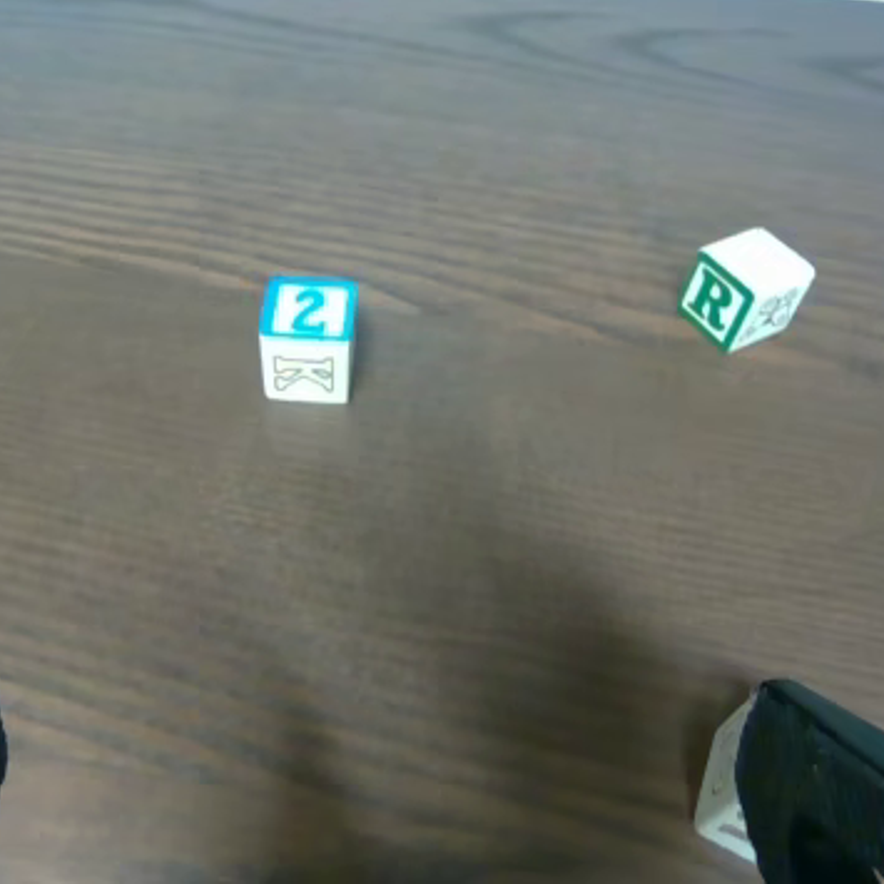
which way should the block at x=748, y=285 move sideways to be horizontally centered in the image? one word please. left
Is the block at x=748, y=285 too wide for the robot's fingers, which open to 3 cm? Return a boolean. true
